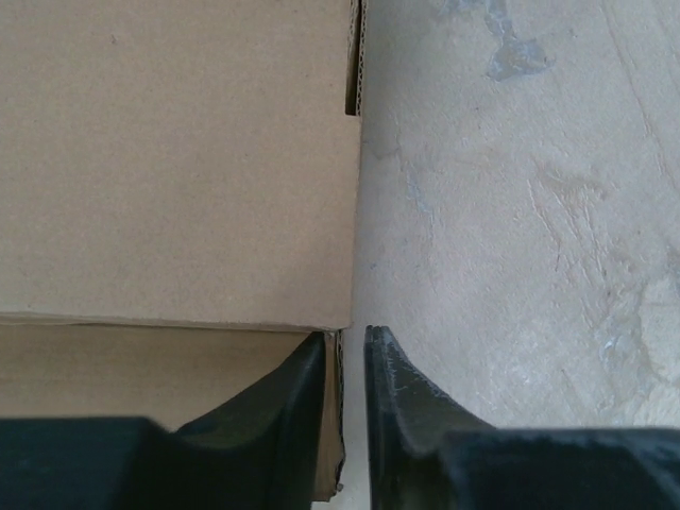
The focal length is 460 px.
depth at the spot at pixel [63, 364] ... 0.172 metres
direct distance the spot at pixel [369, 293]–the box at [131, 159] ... 0.098 metres
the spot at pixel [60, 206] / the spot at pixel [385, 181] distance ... 0.116 metres
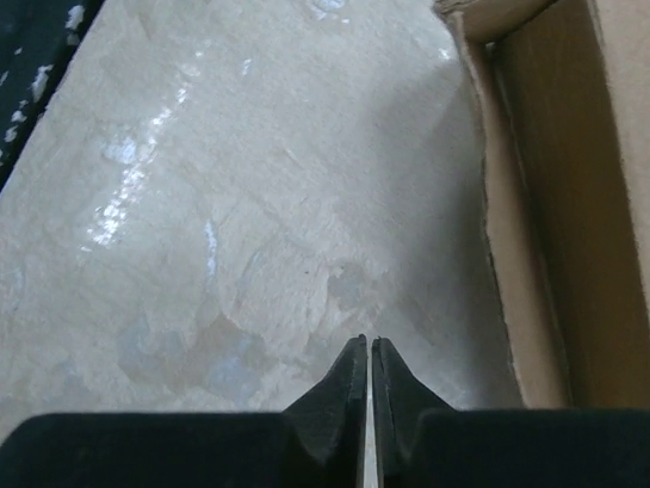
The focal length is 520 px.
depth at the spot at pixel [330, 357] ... 0.170 metres
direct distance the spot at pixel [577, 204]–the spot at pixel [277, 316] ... 0.097 metres
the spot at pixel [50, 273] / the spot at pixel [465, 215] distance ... 0.130 metres
